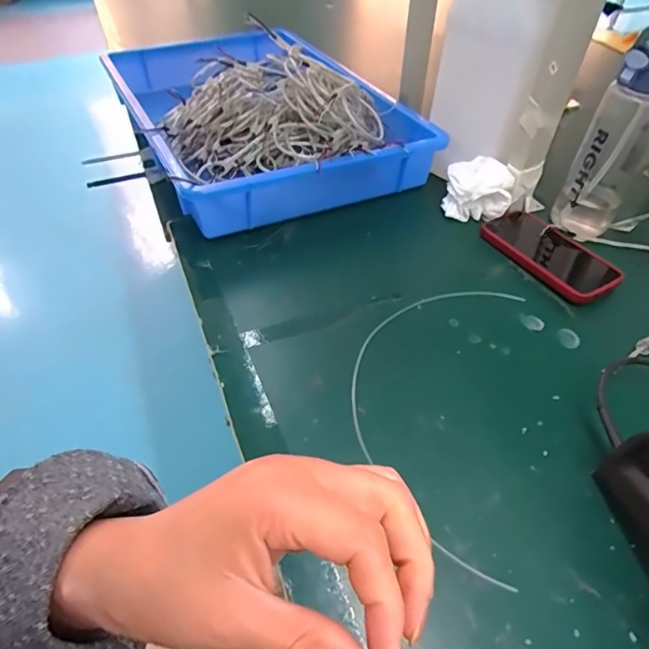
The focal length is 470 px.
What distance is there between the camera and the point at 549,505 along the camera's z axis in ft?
1.252

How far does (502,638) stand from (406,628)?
0.222 m

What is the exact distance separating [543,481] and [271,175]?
421 mm

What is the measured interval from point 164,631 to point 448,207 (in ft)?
1.950

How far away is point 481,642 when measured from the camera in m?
0.316

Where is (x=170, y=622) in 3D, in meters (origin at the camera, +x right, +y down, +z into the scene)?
(-0.052, 0.101, 0.159)

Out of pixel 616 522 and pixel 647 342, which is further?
pixel 647 342

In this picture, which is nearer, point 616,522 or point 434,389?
point 616,522

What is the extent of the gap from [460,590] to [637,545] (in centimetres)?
14.8

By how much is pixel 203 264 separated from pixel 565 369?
0.414 metres

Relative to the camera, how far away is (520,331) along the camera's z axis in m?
0.512

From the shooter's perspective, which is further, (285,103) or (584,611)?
(285,103)

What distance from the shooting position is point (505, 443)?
418mm

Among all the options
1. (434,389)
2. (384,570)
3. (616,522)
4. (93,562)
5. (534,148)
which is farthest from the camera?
(534,148)

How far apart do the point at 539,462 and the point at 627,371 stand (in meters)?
0.158

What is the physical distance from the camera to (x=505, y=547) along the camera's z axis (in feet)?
1.183

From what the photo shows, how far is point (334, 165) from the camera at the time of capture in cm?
57.6

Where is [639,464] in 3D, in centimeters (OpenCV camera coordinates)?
(24.0, 10.6, 35.8)

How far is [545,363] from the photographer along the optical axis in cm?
48.2

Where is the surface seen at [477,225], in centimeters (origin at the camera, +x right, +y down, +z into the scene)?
(20.7, -13.4, 63.5)

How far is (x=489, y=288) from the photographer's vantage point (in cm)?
55.8

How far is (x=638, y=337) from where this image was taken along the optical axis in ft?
1.645

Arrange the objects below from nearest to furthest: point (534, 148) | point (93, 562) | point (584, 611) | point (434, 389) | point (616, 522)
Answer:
point (93, 562) < point (584, 611) < point (616, 522) < point (434, 389) < point (534, 148)
